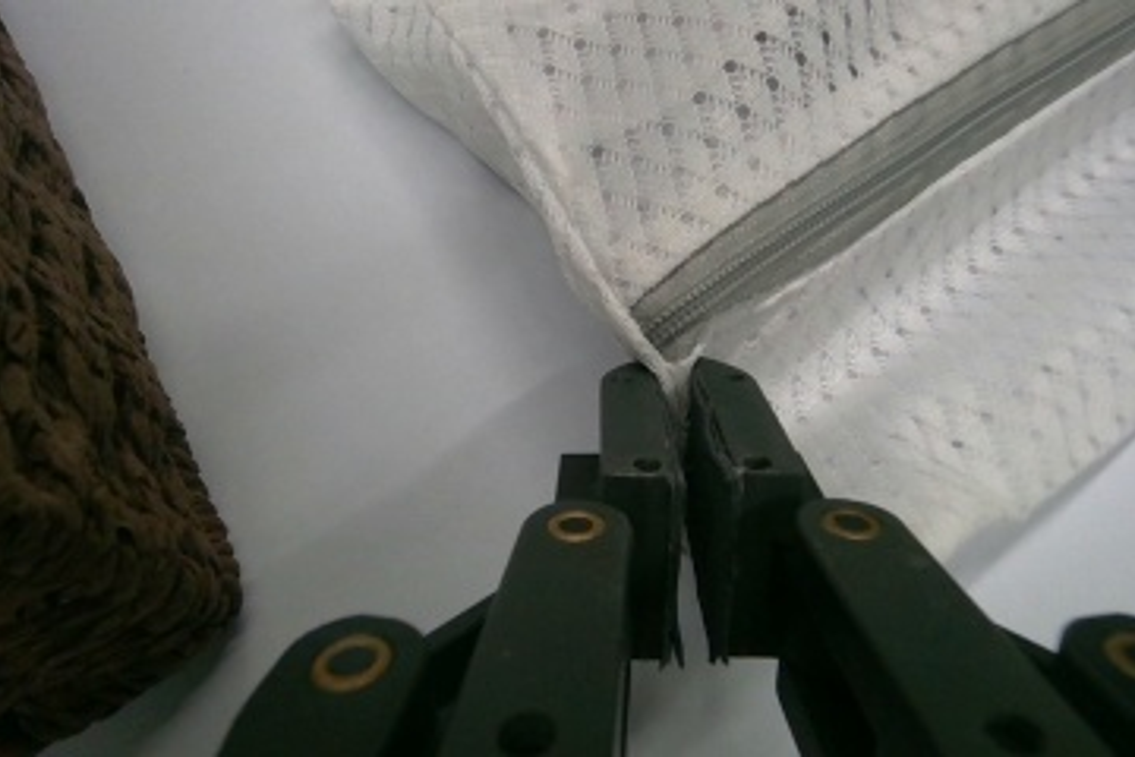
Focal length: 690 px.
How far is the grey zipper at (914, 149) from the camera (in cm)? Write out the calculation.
Actual size ≈ 1.5 cm
Edges: (890, 114), (935, 180)
Size in pixels = sqrt((935 - 890)^2 + (180 - 114)^2) = 80 px
Distance = focal length * actual size / size in pixels = 690 * 1.5 / 80 = 12.9 cm
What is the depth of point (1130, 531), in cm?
11.5
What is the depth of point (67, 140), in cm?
13.7
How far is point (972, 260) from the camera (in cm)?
12.7
